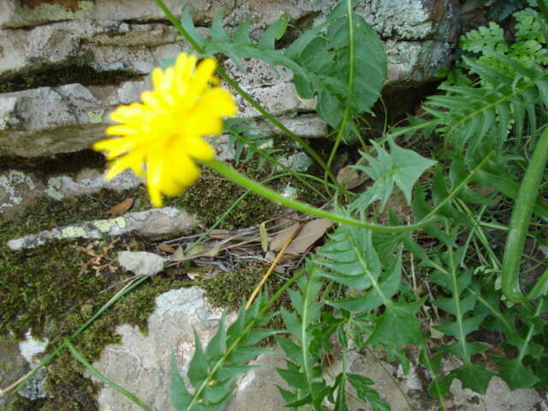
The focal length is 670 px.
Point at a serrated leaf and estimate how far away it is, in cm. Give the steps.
Position in the image: (390, 174)
Opposite edges: (351, 205), (419, 154)
Size in pixels = sqrt((419 - 351)^2 + (205 - 154)^2) = 85 px
Actual size ≈ 3.2 cm
Distance = focal length * actual size / size in pixels = 670 * 3.2 / 85 = 25.2 cm
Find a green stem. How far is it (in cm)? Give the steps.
Position in the image: (306, 207)
Opposite edges: (204, 163), (430, 223)
Size in pixels = sqrt((430 - 204)^2 + (223 - 163)^2) = 234 px
Actual size ≈ 7.0 cm
Distance = focal length * actual size / size in pixels = 670 * 7.0 / 234 = 20.0 cm
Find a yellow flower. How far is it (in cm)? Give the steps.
Position in the image: (169, 127)
Opposite edges: (110, 178), (215, 62)
Size in pixels = sqrt((215 - 110)^2 + (178 - 62)^2) = 156 px
Actual size ≈ 4.6 cm
Distance = focal length * actual size / size in pixels = 670 * 4.6 / 156 = 19.8 cm
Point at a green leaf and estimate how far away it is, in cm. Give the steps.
Position in the image: (398, 325)
Opposite edges: (366, 342), (424, 300)
Size in pixels = sqrt((424 - 366)^2 + (342 - 300)^2) = 72 px
Actual size ≈ 2.7 cm
Distance = focal length * actual size / size in pixels = 670 * 2.7 / 72 = 25.1 cm
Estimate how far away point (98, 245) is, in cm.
37.0
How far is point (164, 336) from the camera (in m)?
0.338
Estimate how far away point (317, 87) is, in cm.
31.3
